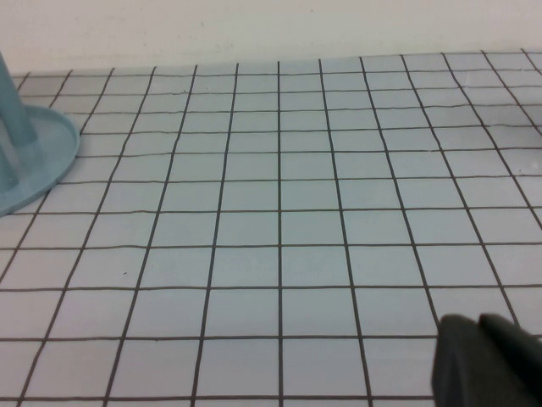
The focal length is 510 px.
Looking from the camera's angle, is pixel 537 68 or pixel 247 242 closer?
pixel 247 242

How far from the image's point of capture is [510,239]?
355 millimetres

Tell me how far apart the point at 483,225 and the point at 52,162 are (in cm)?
33.5

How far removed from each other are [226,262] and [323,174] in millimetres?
119

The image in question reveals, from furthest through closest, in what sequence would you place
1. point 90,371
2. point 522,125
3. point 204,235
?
point 522,125, point 204,235, point 90,371

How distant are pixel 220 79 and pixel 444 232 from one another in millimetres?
284

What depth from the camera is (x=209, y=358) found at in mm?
288

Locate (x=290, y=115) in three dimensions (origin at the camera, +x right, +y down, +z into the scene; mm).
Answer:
(24, -88, 476)

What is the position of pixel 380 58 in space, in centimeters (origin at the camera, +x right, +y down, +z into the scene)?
(12.6, -16.4, 55.7)

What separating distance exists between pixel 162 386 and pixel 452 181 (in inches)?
10.41

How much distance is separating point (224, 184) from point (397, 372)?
0.194m

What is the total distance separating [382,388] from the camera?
0.899ft

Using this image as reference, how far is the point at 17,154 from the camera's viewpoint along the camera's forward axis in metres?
0.428

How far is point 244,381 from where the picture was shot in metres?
0.278

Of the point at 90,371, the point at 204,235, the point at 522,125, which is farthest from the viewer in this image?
the point at 522,125

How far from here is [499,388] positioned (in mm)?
82

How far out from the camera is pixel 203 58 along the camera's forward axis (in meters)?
0.547

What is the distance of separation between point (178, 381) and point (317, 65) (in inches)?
14.94

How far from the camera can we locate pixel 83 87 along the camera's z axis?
0.518m

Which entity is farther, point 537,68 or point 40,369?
point 537,68

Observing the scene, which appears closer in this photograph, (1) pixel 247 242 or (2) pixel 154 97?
(1) pixel 247 242

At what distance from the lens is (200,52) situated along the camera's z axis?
0.543 meters

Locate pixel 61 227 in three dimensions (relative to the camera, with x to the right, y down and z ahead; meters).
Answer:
(-0.145, 0.013, 0.368)
